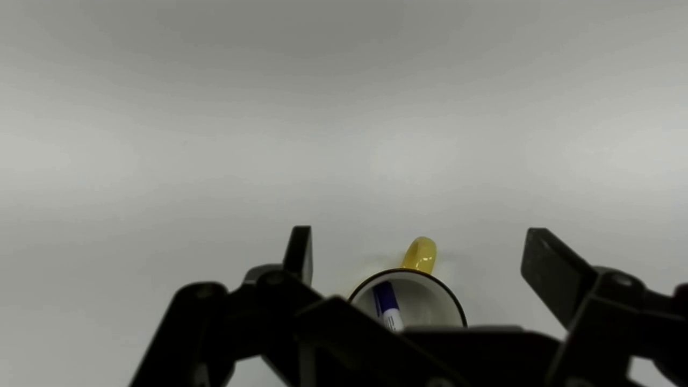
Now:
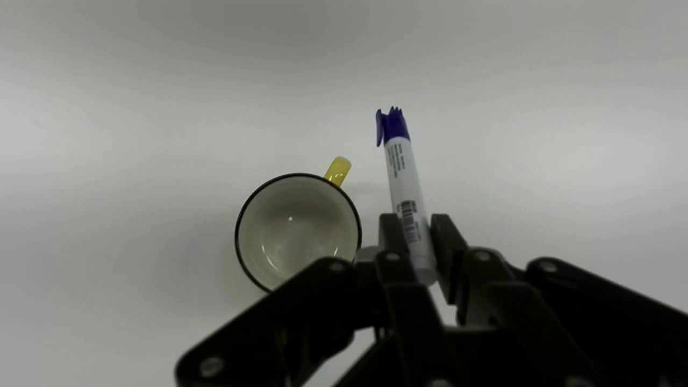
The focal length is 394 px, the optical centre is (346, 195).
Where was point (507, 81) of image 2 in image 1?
[582, 130]
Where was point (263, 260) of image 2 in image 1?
hidden
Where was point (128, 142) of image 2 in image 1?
[206, 228]
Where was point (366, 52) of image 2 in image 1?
[431, 114]
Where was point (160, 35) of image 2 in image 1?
[227, 117]
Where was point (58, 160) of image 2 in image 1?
[142, 253]
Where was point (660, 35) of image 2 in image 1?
out of view
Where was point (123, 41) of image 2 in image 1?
[193, 127]
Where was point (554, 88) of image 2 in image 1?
[633, 133]
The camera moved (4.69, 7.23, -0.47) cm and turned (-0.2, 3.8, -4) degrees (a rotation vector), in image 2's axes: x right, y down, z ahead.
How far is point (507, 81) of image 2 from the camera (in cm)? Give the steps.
In image 1: (582, 130)
Lens distortion: small
Without the rotation = (582, 130) rotated by (0.2, -3.8, 4) degrees = (552, 146)
Parallax in y = 146 - 81 = 65 px
Pixels from centre = 146 - 195 = -49 px
Depth = (focal length × move down - pixels from centre × move ahead) / parallax = (394 × 7.23 - (-49) × (-0.47)) / 65 = (2848.62 - 23.03) / 65 = 2825.59 / 65 = 43.5 cm
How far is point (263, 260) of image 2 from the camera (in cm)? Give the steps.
In image 1: hidden, so can't triangulate
Depth by eye ≈ 35.6 cm
